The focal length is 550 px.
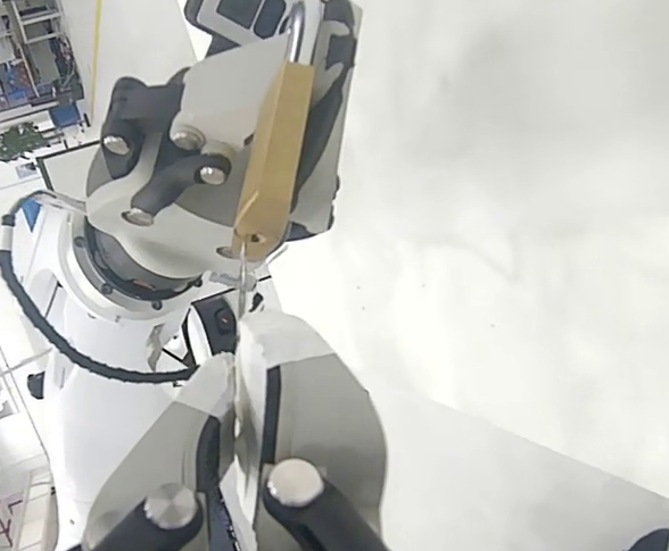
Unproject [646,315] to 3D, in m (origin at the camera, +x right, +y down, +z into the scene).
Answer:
(0.119, 0.016, 0.236)

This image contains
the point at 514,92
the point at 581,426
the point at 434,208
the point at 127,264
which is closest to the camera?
the point at 127,264

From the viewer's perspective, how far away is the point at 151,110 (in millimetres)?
173

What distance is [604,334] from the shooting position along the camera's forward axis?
0.257 meters

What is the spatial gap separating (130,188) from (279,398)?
0.386ft

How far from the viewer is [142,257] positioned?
21.3cm

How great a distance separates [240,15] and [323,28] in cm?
11.2

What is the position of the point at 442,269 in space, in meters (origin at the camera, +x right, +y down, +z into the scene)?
(0.062, -0.003, 0.342)

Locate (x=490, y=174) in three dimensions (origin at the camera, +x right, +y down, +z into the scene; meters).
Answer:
(0.072, -0.046, 0.283)

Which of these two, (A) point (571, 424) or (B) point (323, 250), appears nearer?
(A) point (571, 424)

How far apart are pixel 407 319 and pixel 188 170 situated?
0.254 metres

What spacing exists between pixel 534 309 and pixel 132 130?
8.17 inches

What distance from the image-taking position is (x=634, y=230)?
0.753 ft

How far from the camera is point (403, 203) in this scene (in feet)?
1.154

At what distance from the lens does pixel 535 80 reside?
9.63 inches

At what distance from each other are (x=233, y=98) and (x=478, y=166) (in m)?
0.162

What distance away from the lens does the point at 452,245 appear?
1.069 ft

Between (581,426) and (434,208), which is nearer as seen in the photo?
(581,426)

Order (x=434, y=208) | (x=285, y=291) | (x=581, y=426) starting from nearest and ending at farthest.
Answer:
1. (x=581, y=426)
2. (x=434, y=208)
3. (x=285, y=291)

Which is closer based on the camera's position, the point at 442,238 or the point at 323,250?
the point at 442,238

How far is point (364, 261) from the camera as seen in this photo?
0.420m

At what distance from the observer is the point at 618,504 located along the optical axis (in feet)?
3.968

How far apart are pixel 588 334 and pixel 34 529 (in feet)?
20.920
